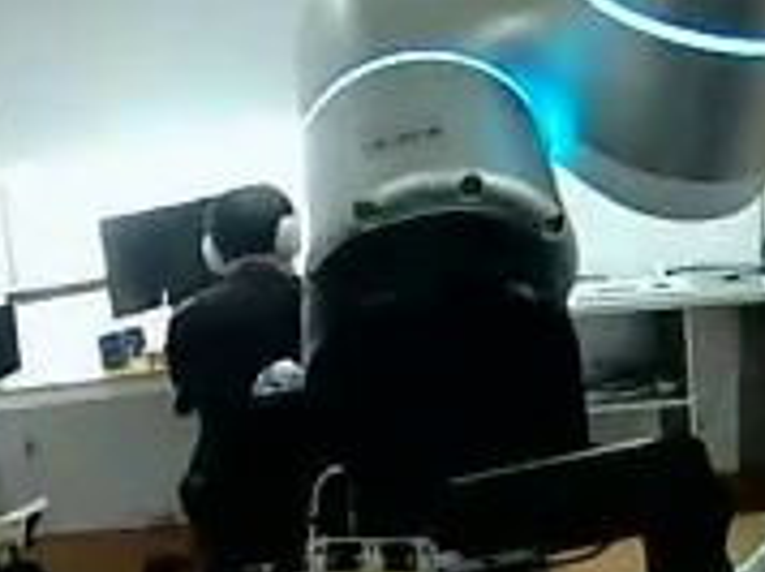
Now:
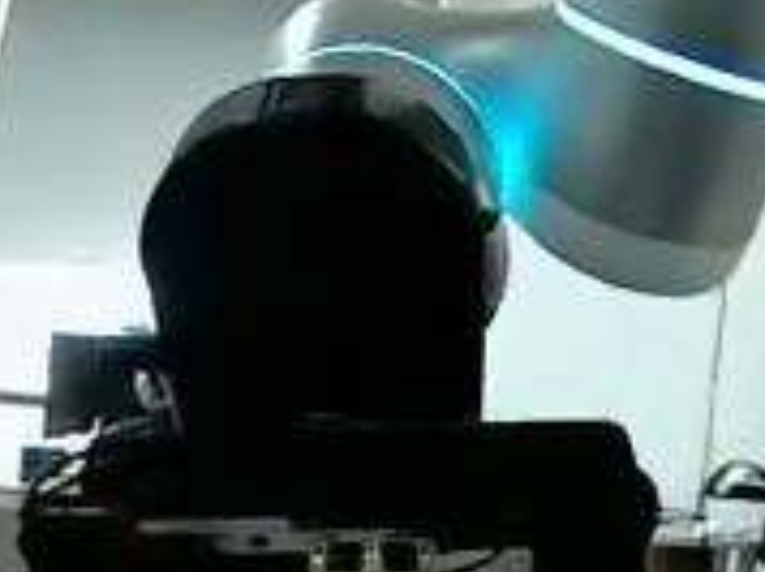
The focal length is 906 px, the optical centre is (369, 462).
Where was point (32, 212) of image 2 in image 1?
[45, 109]
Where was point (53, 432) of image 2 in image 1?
[122, 312]
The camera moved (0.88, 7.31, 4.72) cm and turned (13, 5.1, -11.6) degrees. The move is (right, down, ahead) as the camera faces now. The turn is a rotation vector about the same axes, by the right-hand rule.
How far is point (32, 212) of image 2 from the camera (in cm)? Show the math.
Same point in image 1: (45, 109)
Lens distortion: too large to triangulate
Estimated depth ≈ 297.2 cm
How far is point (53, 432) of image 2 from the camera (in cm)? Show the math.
Same point in image 1: (122, 312)
Lens distortion: too large to triangulate
Estimated depth ≈ 268.7 cm
